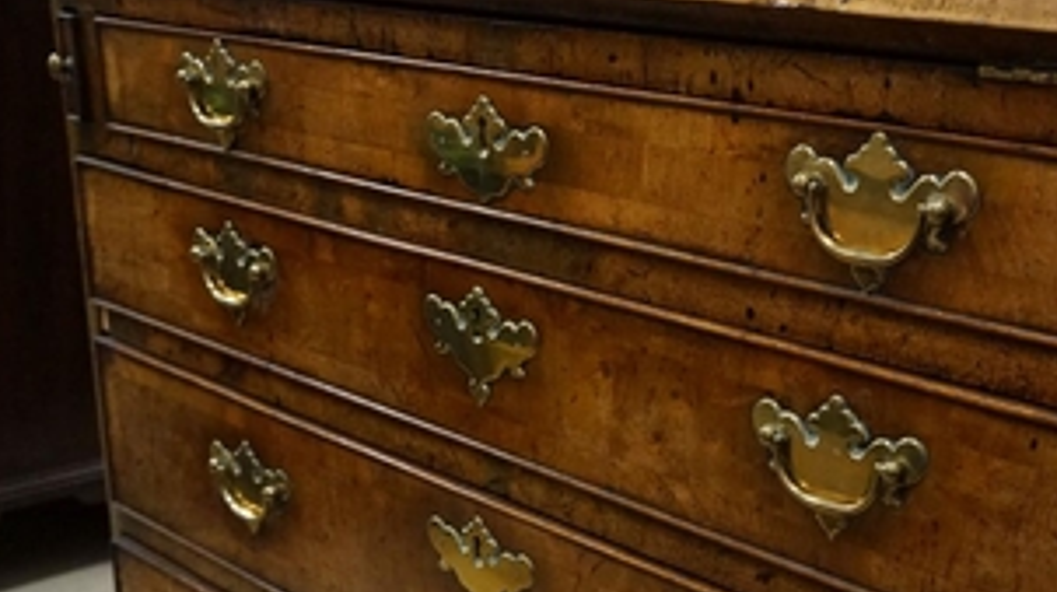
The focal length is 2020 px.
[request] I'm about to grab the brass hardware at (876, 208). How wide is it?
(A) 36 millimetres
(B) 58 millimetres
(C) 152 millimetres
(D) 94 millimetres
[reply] D
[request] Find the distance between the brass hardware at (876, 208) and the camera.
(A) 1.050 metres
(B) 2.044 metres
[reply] A
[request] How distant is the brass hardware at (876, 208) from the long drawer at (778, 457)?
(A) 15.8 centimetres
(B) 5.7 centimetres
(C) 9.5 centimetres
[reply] A
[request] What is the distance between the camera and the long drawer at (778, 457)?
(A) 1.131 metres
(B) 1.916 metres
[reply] A
